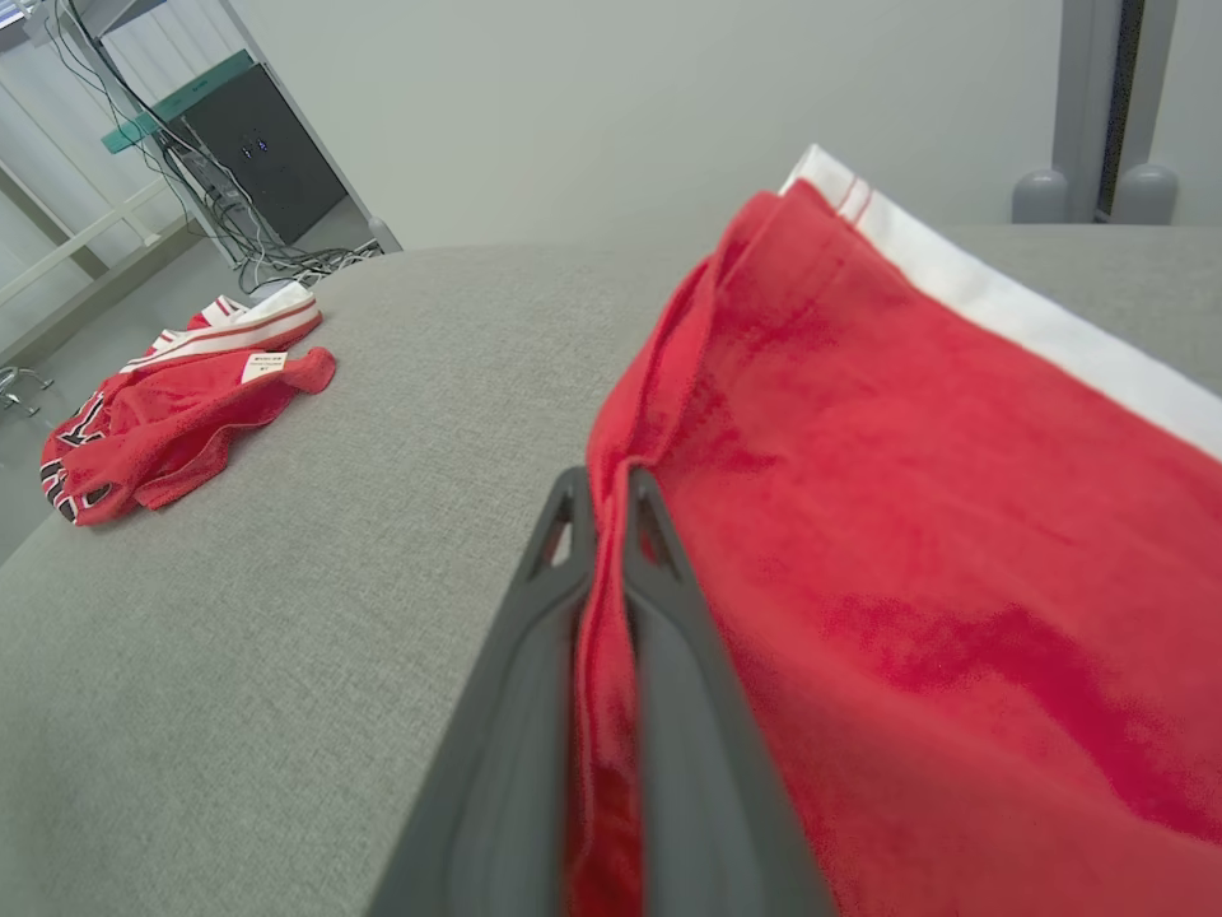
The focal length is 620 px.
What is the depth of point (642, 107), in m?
0.64
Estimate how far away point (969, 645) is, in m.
0.14
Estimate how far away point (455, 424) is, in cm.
32.0
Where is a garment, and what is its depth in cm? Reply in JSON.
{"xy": [136, 450], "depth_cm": 36.4}
